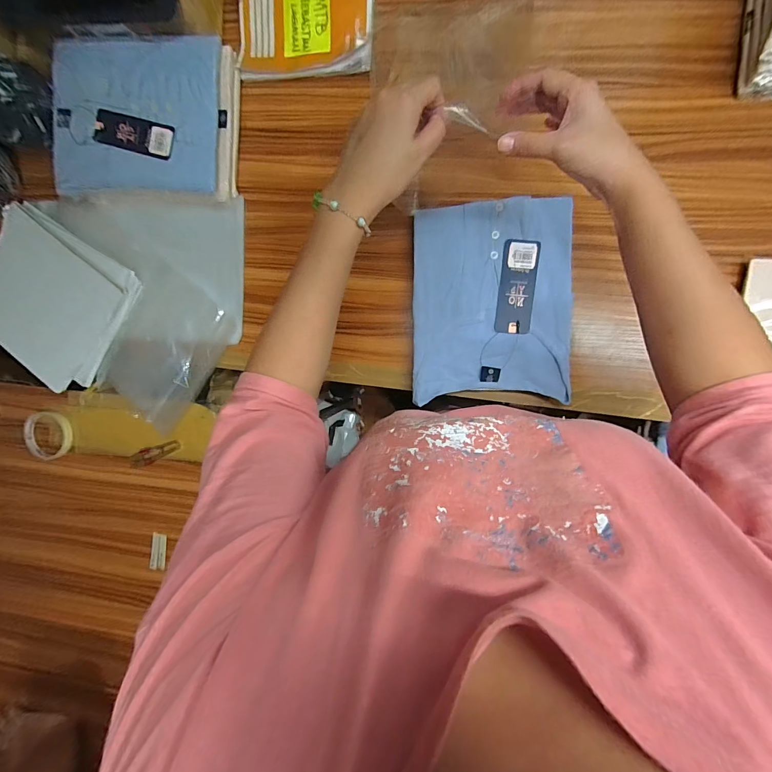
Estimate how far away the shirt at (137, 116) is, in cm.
50.9
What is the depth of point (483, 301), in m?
0.474
